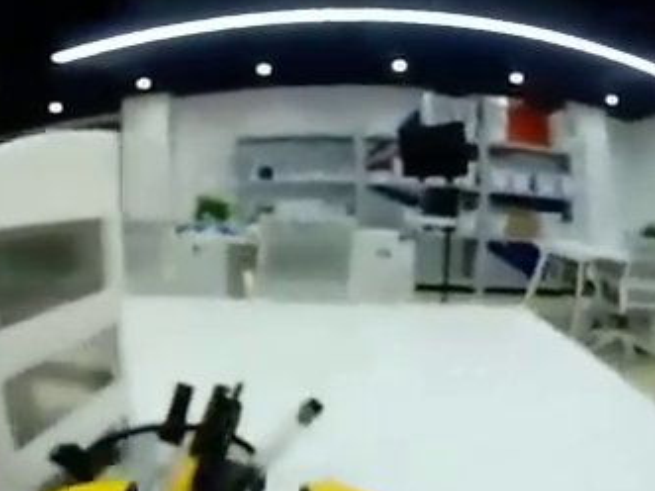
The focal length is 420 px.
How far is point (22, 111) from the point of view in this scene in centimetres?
425.2

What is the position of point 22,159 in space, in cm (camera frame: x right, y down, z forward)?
(-14.3, -4.7, 16.1)

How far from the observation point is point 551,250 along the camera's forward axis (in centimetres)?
321.7

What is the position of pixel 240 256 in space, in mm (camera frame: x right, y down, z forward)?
(-548, 68, 2602)

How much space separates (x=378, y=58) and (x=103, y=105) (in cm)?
345.2

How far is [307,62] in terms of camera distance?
15.349 feet

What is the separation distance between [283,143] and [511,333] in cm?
468.8

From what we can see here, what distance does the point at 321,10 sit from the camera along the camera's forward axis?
3046 millimetres

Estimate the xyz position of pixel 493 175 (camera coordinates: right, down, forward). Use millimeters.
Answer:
(1977, -839, 4611)

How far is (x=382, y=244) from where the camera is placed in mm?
2520

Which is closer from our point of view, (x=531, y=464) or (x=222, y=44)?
(x=531, y=464)

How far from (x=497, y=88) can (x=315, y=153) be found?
2.44m

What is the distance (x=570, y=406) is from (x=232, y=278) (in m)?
2.27

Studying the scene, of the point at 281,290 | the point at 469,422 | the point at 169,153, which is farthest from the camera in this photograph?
the point at 169,153

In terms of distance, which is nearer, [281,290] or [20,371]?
[20,371]

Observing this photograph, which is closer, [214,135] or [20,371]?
[20,371]

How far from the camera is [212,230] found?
282.2cm

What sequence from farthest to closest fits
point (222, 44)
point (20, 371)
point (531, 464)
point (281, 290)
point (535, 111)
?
point (535, 111)
point (222, 44)
point (281, 290)
point (531, 464)
point (20, 371)

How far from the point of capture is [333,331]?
701mm

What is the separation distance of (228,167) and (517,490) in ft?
17.14

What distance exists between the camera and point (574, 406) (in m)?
0.41

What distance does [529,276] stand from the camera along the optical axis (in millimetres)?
4687

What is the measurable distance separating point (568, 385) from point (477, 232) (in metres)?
4.45
